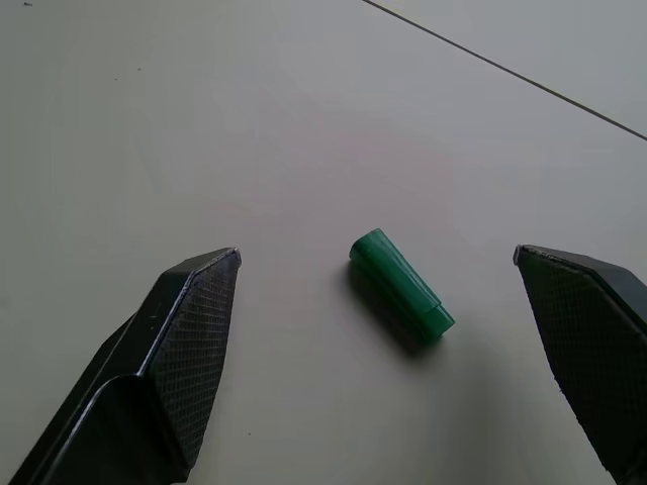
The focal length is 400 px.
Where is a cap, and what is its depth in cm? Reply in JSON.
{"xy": [400, 285], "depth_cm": 10.3}
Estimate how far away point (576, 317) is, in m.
0.074
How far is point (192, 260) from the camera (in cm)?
8.9
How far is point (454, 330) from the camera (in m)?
0.108
